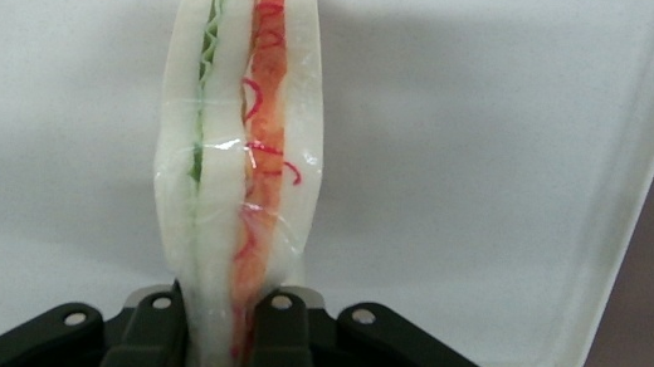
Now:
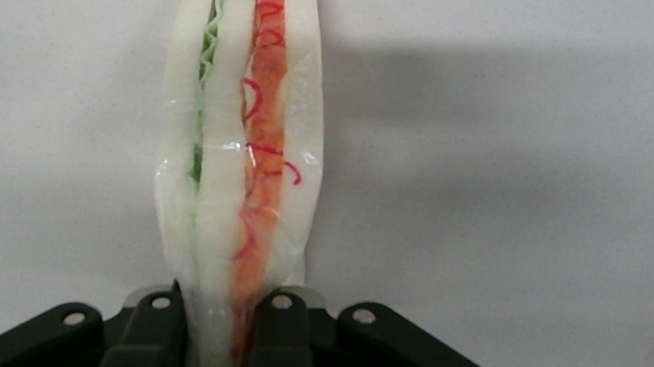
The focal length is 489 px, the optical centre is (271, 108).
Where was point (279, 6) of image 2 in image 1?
moved
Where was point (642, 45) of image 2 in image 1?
[554, 100]
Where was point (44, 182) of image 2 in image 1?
[29, 203]
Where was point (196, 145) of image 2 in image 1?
moved
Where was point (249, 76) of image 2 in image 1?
moved
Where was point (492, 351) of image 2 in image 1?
hidden
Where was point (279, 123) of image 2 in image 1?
moved
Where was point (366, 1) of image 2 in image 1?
[329, 55]
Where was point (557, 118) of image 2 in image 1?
[484, 156]
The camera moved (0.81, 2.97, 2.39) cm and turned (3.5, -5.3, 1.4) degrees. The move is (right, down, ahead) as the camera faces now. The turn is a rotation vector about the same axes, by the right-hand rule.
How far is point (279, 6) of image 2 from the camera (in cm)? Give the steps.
Same point in image 1: it moved, so can't triangulate
Depth by eye: about 16.5 cm
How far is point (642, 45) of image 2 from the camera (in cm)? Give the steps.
Same point in image 1: (554, 100)
Lens distortion: small
Without the rotation = (554, 100) rotated by (-3.5, 5.3, -1.4) degrees = (618, 122)
Parallax in y = 122 - 45 = 77 px
Pixels from centre = 122 - 108 = 14 px
Depth = (focal length * move down - pixels from centre * move ahead) / parallax = (489 * 2.97 - 14 * 2.39) / 77 = (1452.33 - 33.46) / 77 = 1418.87 / 77 = 18.4 cm
